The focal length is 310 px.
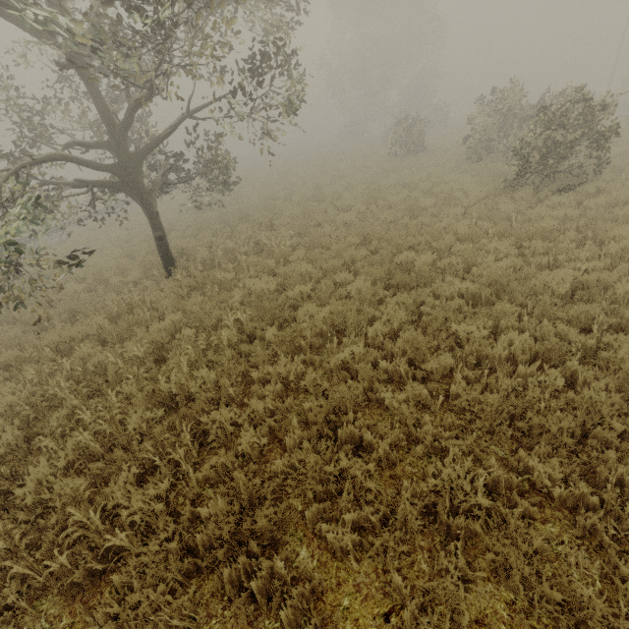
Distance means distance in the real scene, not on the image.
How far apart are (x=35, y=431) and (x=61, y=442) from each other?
1.02 meters

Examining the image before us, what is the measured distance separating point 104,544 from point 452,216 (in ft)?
36.3

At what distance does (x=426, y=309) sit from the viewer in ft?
20.8

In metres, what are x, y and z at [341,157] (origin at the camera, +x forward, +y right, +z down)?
(29.61, 2.54, -14.76)

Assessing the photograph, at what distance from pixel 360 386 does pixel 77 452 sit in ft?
14.3

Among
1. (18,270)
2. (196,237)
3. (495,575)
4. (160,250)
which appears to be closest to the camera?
(495,575)

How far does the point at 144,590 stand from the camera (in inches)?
104

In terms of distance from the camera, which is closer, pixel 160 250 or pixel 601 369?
pixel 601 369

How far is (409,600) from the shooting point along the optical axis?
2.69 metres

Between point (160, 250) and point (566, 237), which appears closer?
point (566, 237)

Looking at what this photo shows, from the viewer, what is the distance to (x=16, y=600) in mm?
3338

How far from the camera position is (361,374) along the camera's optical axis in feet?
16.8

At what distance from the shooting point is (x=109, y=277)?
11.6m

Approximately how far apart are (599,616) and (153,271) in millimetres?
11820

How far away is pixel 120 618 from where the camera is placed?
3.08 m

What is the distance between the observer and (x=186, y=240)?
13.3 m

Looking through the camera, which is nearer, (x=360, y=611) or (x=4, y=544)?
(x=360, y=611)

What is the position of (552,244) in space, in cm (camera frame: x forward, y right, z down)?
(740, 561, -165)

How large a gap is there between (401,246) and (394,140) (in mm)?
18137

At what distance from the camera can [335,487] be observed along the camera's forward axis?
3693 millimetres

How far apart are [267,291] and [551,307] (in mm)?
5845

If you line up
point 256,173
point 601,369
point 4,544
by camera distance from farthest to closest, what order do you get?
point 256,173 → point 601,369 → point 4,544

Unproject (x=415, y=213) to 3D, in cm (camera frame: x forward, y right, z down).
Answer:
(1076, 345, -345)
